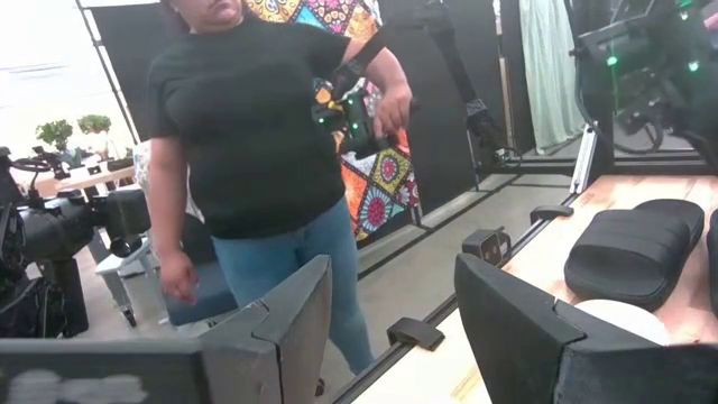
From the viewpoint of this photo, the point at [523, 39] is 11.1 ft away.
The person near [259, 147] appears at a camera distance of 2.3 ft.
Measured from the camera, the point at [686, 153] is 2.2 ft away.
